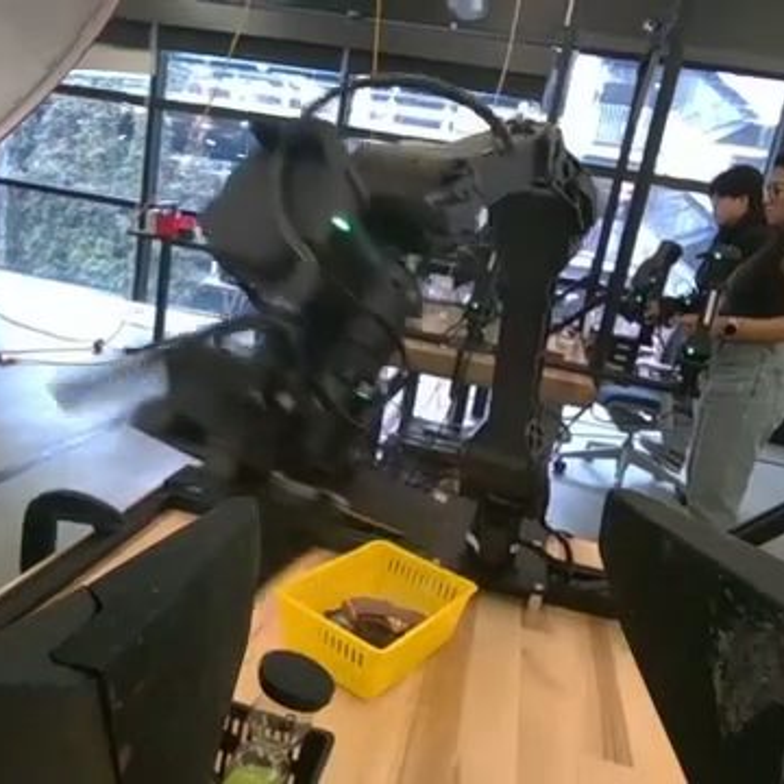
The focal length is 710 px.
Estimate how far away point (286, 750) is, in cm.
41.8
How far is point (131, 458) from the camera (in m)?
3.025
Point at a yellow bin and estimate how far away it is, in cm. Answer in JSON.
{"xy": [377, 573], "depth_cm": 67.9}
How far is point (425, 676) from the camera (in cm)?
58.7
